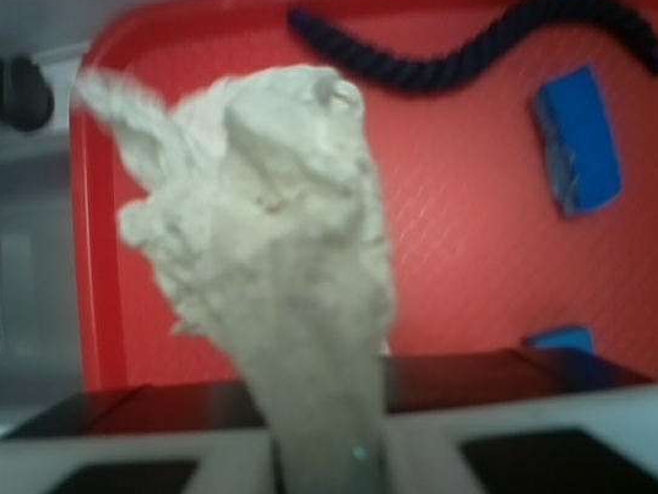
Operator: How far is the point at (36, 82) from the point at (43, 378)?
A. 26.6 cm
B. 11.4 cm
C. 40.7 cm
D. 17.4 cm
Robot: D
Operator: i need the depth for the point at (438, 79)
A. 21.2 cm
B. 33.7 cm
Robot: A
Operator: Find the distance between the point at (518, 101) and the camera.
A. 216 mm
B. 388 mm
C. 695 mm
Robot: A
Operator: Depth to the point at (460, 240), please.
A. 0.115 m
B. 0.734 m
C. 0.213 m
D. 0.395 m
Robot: C
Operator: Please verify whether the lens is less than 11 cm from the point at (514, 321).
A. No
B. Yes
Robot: A
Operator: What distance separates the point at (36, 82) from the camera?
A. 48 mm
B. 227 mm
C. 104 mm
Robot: B
